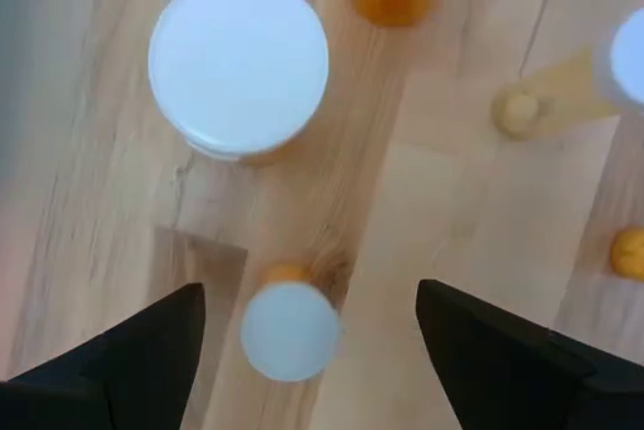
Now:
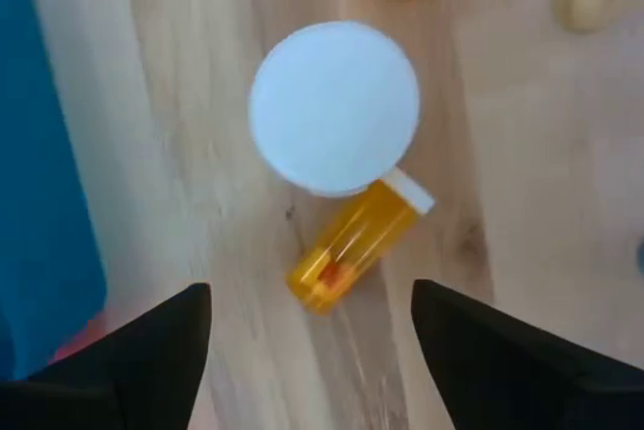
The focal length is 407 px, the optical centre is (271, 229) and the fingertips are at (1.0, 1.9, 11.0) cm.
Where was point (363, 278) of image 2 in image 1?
[224, 266]
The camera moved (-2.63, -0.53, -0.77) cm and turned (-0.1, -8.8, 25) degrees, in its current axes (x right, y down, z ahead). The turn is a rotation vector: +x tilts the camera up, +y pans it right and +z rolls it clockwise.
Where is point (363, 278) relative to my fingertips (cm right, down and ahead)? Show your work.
In image 1: (224, 266)
Lens distortion: small
Without the rotation = (224, 266) rotated by (0.1, 8.8, -25) degrees = (305, 268)
Disparity in x = 305 − 363 = -58 px
Pixels from centre = 305 − 271 = 34 px
Depth = (focal length × move right − pixels from centre × move ahead) / disparity = (407 × (-2.63) − 34 × (-0.77)) / (-58) = (-1070.41 − (-26.18)) / (-58) = -1044.23 / (-58) = 18.0 cm
Right of the camera = (x − centre x) × depth / focal length = (363 − 271) × 18.0 / 407 = 4.1 cm
Down from the camera = (y − centre y) × depth / focal length = (278 − 229) × 18.0 / 407 = 2.2 cm
Offset = (right, down, depth) − fingertips = (4.1, 2.2, 18.0) − (1.0, 1.9, 11.0) = (3.1, 0.3, 7.0) cm
Would the fingertips close on that exact spot? no
